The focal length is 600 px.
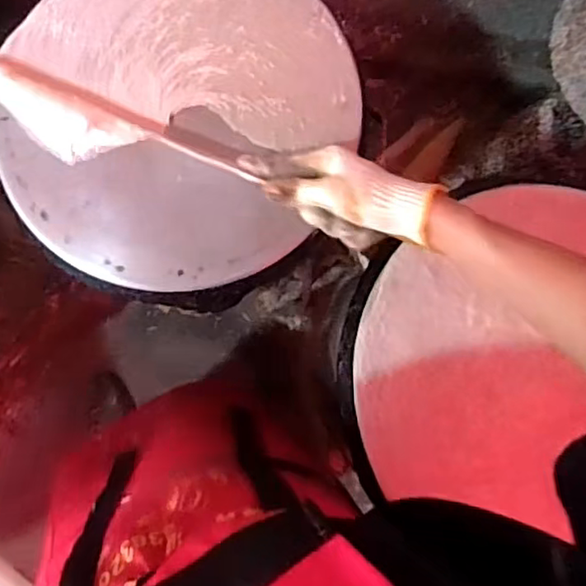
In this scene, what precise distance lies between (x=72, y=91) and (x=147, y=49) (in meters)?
0.092

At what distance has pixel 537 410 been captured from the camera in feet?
1.991

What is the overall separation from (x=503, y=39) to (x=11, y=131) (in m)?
1.159

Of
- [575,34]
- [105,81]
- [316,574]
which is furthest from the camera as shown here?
[575,34]

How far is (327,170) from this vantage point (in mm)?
512

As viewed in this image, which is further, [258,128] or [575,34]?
[575,34]

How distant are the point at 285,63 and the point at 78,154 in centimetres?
23.1

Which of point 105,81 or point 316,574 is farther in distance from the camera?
point 105,81

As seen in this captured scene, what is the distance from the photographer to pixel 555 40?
0.931m

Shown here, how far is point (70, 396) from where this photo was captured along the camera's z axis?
55.41 inches

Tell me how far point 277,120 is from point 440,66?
934 mm

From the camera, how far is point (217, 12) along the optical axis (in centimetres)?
58.9

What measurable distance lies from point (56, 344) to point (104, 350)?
0.360 ft

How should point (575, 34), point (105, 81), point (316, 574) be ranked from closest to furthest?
point (316, 574) → point (105, 81) → point (575, 34)

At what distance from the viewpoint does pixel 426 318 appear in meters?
0.602

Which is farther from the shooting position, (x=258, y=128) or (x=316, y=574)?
(x=258, y=128)

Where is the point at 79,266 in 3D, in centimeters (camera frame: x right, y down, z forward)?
(-21.0, -2.8, 57.7)

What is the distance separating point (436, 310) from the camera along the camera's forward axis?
0.604 m

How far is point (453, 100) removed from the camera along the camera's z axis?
1.417 meters

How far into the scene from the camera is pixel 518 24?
129.3 cm

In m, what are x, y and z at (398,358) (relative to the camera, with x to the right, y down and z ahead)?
(0.094, 0.053, 0.597)

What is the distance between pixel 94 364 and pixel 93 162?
934mm

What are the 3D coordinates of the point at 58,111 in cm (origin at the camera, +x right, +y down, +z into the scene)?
(-22.8, -17.6, 54.3)
